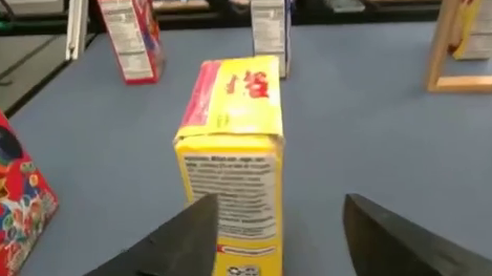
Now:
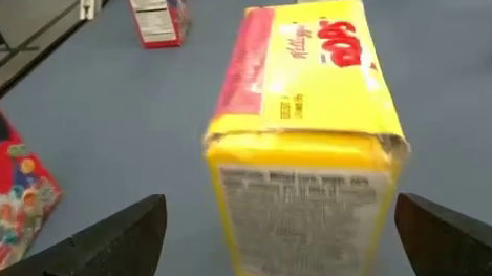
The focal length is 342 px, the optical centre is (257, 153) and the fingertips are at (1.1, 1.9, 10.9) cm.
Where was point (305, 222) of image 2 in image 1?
[234, 187]
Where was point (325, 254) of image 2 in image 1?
[250, 209]
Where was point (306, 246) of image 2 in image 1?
[238, 204]
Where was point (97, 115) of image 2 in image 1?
[86, 141]
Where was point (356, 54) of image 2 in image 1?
[264, 90]
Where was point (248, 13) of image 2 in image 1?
[203, 65]
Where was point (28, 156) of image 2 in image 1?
[35, 172]
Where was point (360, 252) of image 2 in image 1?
[270, 206]
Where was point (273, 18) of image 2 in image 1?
[218, 69]
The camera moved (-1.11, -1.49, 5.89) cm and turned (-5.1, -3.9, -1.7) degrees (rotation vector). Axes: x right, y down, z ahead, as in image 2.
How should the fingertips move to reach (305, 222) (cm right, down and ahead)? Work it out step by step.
Match in image 1: (234, 187)
Lens distortion: small
Without the rotation = (234, 187) rotated by (5.1, 3.9, 1.7) degrees = (257, 156)
Disparity in y = 156 - 222 = -66 px
Pixels from centre = 156 - 153 = 3 px
Depth = (focal length · move down - pixels from centre · move ahead) / disparity = (342 · (-1.49) - 3 · 5.89) / (-66) = (-509.58 - 17.67) / (-66) = -527.25 / (-66) = 8.0 cm
Right of the camera = (x - centre x) · depth / focal length = (305 - 257) · 8.0 / 342 = 1.1 cm
Down from the camera = (y - centre y) · depth / focal length = (222 - 153) · 8.0 / 342 = 1.6 cm
Offset = (right, down, depth) - fingertips = (1.1, 1.6, 8.0) - (1.1, 1.9, 10.9) = (0.0, -0.3, -2.9) cm
Between the fingers? maybe
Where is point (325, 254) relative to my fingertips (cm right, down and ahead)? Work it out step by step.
Match in image 1: (250, 209)
Lens distortion: small
Without the rotation = (250, 209) rotated by (5.1, 3.9, 1.7) degrees = (272, 178)
Disparity in y = 178 - 254 = -76 px
Pixels from centre = 178 - 153 = 25 px
Depth = (focal length · move down - pixels from centre · move ahead) / disparity = (342 · (-1.49) - 25 · 5.89) / (-76) = (-509.58 - 147.25) / (-76) = -656.83 / (-76) = 8.6 cm
Right of the camera = (x - centre x) · depth / focal length = (325 - 257) · 8.6 / 342 = 1.7 cm
Down from the camera = (y - centre y) · depth / focal length = (254 - 153) · 8.6 / 342 = 2.5 cm
Offset = (right, down, depth) - fingertips = (1.7, 2.5, 8.6) - (1.1, 1.9, 10.9) = (0.6, 0.6, -2.3) cm
Between the fingers? yes
